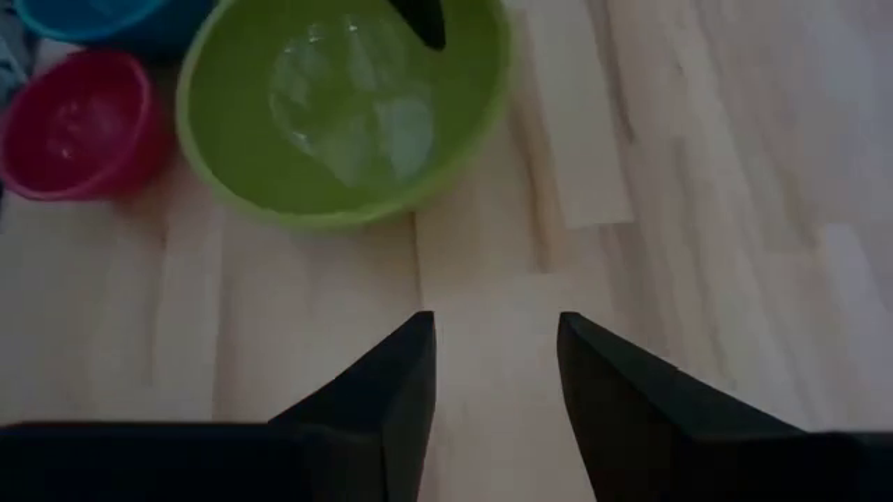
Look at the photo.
- If the image were cropped to keep only x >= width / 2, would the part of the blue bowl near (x=141, y=27) be cut out?
- yes
- If the camera pans right, will the blue bowl near (x=141, y=27) drift toward the middle of the frame?
- no
- Suppose the image is cut in two down the middle and only the left piece is saved. Is the pink bowl near (x=88, y=130) in the saved piece?
- yes
